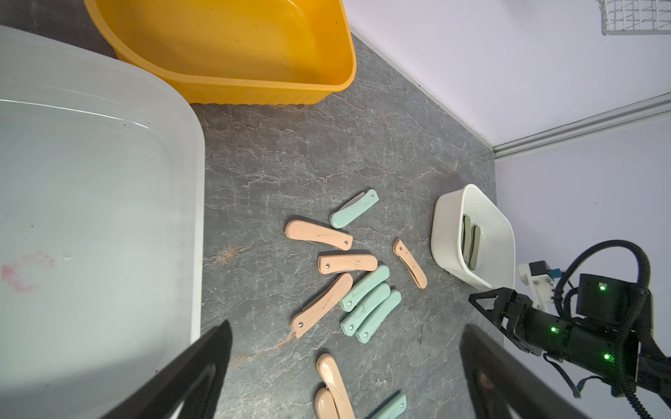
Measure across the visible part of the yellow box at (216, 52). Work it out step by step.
Actual size ≈ 23.8 cm
Endpoints: (116, 52), (354, 52)
Size in the image = 354 - 116 = 238 px
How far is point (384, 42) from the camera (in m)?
0.447
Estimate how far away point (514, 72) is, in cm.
49.5
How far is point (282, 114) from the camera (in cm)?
30.2
